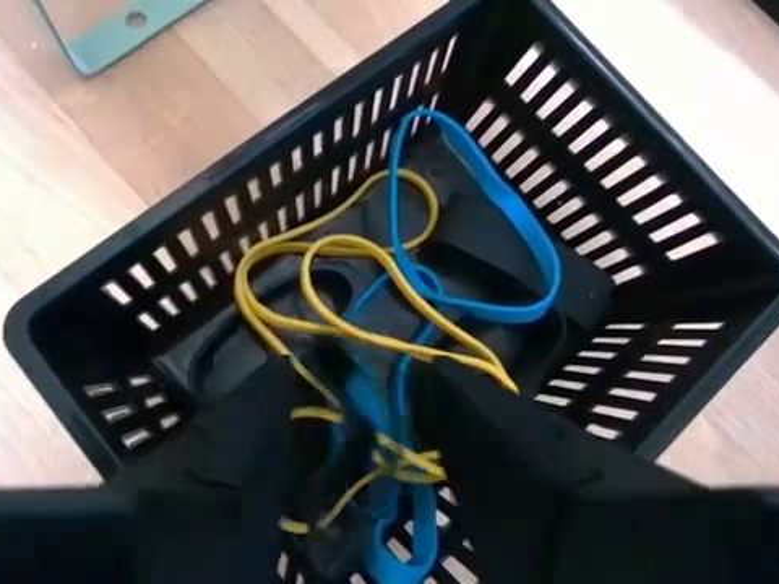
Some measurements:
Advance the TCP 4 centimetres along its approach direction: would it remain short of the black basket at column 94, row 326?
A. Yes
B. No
B
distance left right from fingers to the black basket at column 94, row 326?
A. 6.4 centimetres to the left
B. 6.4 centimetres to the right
A
